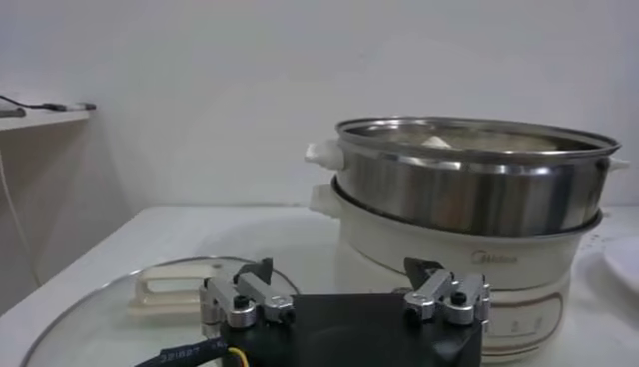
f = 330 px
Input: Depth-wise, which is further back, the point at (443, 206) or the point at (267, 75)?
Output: point at (267, 75)
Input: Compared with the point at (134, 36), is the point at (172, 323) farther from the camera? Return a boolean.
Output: False
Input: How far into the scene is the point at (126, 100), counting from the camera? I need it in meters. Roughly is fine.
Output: 0.67
